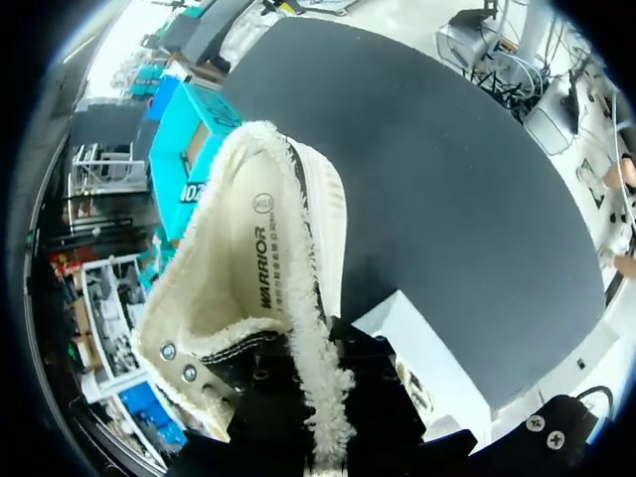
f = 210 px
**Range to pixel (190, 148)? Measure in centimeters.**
About 58.7 centimeters from the camera.

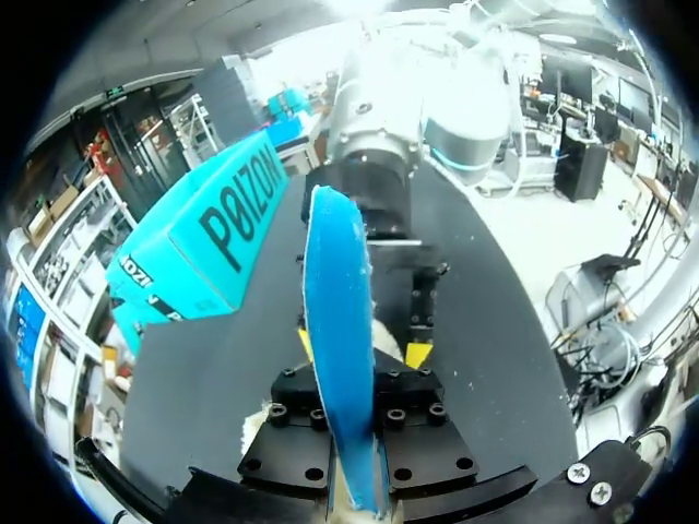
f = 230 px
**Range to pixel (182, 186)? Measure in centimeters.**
About 47.0 centimeters from the camera.

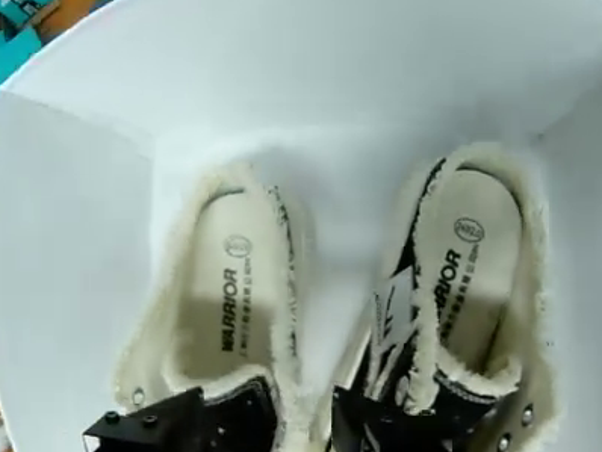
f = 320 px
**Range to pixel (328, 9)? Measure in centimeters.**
About 9.7 centimeters from the camera.

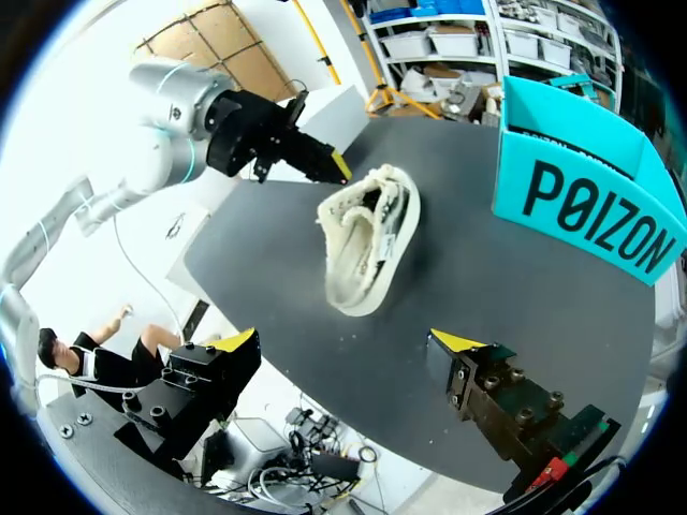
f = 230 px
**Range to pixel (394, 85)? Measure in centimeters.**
About 200.7 centimeters from the camera.

